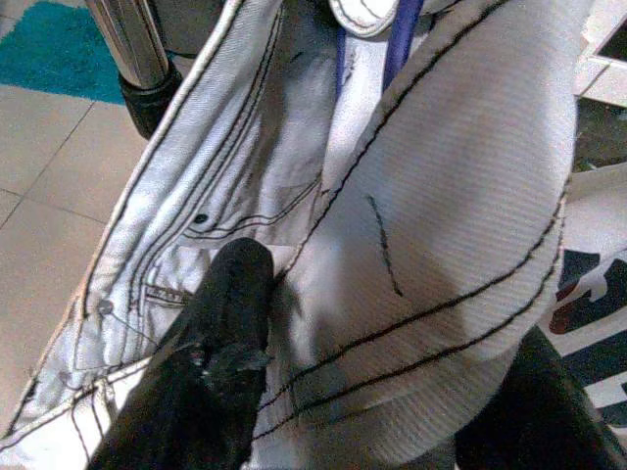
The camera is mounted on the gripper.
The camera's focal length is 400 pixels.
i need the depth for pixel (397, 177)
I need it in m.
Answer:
0.06 meters
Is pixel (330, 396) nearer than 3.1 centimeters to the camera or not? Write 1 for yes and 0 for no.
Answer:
0
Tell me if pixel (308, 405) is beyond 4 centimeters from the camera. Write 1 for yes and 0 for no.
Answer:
1
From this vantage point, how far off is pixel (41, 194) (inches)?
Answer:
35 inches
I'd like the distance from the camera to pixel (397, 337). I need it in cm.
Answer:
6 centimeters
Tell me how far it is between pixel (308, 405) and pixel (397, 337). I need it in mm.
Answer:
27 millimeters
